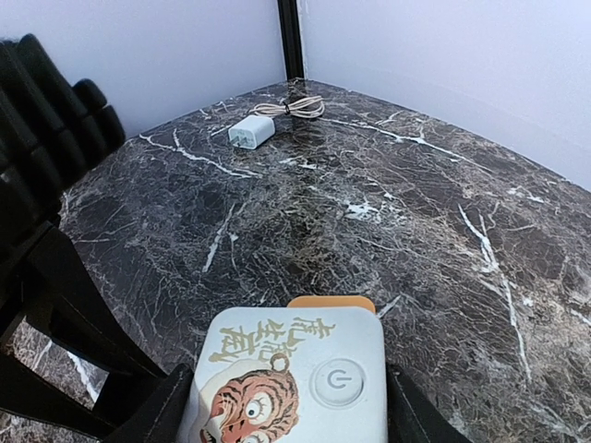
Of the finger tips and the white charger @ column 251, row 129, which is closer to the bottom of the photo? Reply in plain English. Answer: The finger tips are nearer the bottom of the photo than the white charger @ column 251, row 129.
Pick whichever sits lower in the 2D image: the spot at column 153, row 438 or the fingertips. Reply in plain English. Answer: The spot at column 153, row 438 is lower in the 2D image.
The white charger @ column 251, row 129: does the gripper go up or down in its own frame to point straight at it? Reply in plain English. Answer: Go up.
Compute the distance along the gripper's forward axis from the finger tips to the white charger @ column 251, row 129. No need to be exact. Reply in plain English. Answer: Something like 318 mm.
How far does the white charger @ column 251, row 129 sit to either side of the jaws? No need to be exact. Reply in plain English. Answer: Approximately 44 mm to the left.
